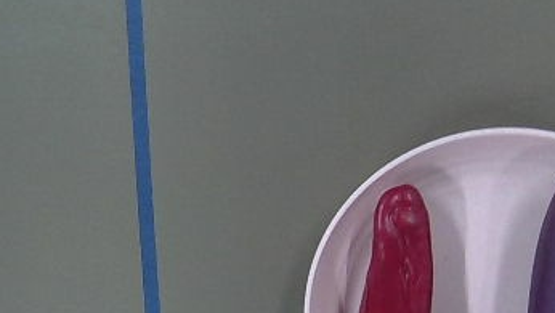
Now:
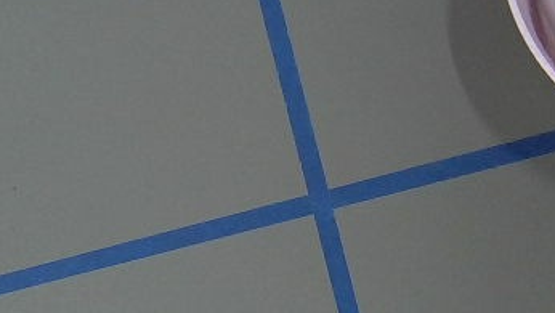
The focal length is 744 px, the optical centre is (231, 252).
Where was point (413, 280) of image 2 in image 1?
out of view
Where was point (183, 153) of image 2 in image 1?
out of view
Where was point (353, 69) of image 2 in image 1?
out of view
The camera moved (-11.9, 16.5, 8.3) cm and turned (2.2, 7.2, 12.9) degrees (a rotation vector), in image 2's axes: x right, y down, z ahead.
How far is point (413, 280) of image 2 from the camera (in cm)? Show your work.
Same point in image 1: out of view, so can't triangulate
Depth by eye ≈ 37.1 cm
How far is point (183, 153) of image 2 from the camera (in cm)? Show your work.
Same point in image 1: out of view, so can't triangulate
Depth by eye ≈ 37.9 cm
